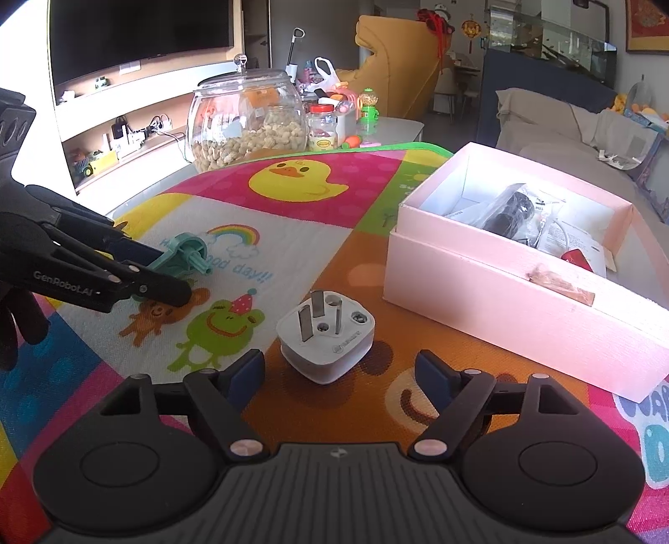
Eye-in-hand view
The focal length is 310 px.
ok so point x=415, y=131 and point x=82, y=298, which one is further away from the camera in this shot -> point x=415, y=131
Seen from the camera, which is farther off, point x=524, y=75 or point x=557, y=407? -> point x=524, y=75
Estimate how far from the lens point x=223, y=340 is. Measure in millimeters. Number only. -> 173
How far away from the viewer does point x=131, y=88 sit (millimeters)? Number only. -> 1394
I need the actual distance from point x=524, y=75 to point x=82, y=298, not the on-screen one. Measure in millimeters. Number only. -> 2274
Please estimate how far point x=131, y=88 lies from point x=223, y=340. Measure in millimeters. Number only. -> 2191
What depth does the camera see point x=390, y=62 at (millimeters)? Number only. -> 1515
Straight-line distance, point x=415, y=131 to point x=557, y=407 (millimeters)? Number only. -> 1214
